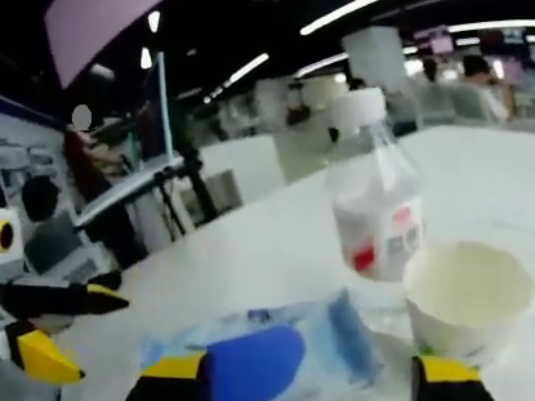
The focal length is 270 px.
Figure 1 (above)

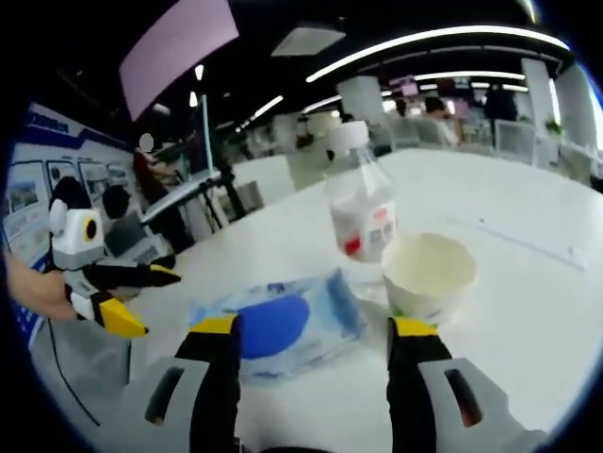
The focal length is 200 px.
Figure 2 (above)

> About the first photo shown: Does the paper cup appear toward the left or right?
right
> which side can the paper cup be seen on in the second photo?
right
